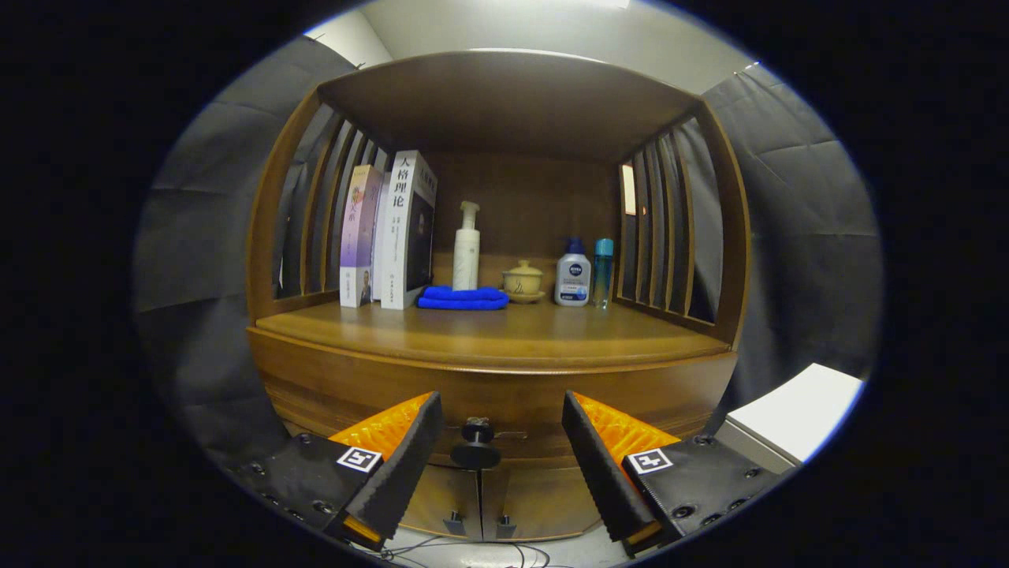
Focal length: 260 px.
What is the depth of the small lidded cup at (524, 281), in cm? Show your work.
Real span ≈ 6.8 cm
Edges: (502, 283), (541, 280)
Apparent span = √((541 − 502)² + (283 − 280)²) = 39 px
Distance from the camera = focal length × real span ÷ apparent span = 260 × 6.8 ÷ 39 = 45.3 cm
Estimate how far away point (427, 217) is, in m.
0.42
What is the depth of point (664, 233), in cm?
33.8
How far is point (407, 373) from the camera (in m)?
0.18
